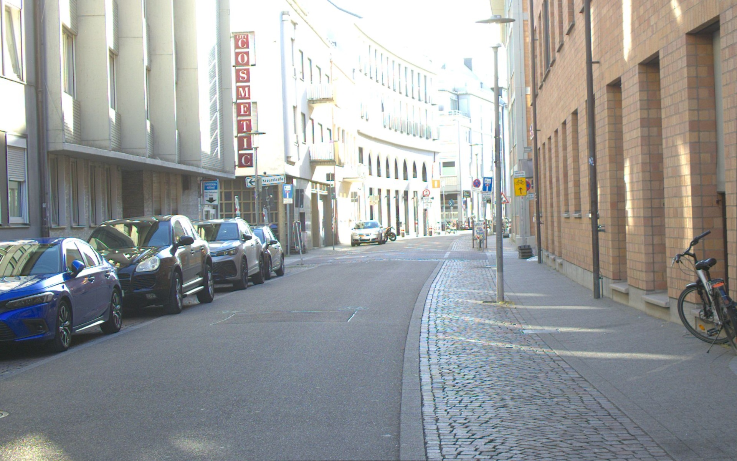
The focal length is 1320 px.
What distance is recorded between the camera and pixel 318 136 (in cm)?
6606

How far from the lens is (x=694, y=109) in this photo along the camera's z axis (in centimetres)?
1567

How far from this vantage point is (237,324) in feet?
61.1

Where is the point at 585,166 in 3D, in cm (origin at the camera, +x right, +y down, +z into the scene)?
(455, -122, 2723)

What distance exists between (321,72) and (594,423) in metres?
60.6

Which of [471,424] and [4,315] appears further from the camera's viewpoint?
[4,315]

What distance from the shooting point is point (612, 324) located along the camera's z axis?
17.3 m

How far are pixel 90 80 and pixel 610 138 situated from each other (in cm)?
1271

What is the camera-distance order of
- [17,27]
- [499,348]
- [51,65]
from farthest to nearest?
[51,65]
[17,27]
[499,348]

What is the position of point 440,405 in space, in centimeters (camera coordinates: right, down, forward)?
(59, 140, 1032)

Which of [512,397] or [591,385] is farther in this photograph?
[591,385]

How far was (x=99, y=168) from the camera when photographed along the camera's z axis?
2992cm

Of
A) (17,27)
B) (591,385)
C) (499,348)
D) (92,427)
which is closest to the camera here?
(92,427)

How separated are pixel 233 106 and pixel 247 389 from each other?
3575 cm

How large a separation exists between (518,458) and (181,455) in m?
2.09

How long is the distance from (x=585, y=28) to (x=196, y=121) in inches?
683

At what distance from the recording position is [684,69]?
16.1m

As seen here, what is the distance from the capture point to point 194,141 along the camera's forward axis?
132 feet

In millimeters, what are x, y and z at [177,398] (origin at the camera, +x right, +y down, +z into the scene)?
(-1539, 1402, 10755)

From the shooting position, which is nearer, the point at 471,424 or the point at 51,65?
the point at 471,424

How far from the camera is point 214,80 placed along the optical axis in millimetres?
43057

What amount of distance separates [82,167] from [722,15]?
1716 cm

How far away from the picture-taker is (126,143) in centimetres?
3147
